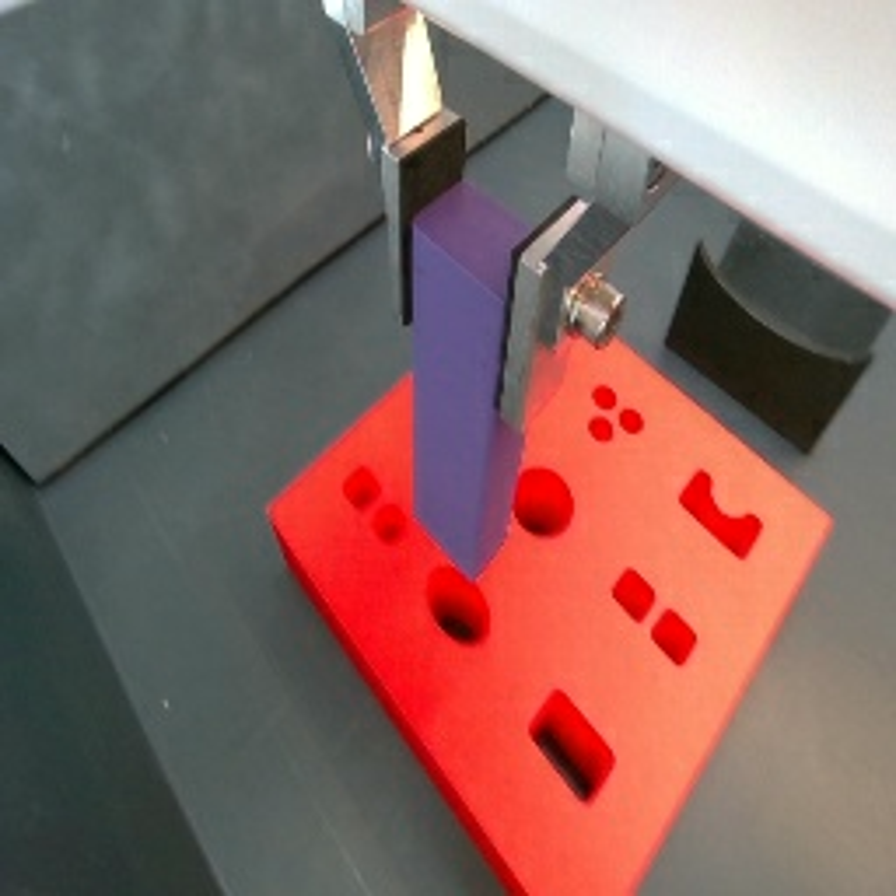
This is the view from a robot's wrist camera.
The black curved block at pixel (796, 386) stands 0.060 meters high.
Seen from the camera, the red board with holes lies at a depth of 0.265 meters.
